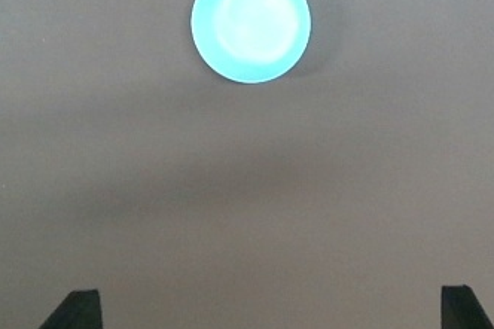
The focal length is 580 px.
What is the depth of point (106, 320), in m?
0.661
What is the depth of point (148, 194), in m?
0.638
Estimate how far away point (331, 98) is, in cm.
61.5
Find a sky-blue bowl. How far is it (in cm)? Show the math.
Position in the image: (250, 23)
Endpoints: (191, 23), (311, 23)
Size in pixels = 311 − 191 = 120 px
Actual size ≈ 12.2 cm
Distance = focal length × actual size / size in pixels = 580 × 12.2 / 120 = 59.0 cm
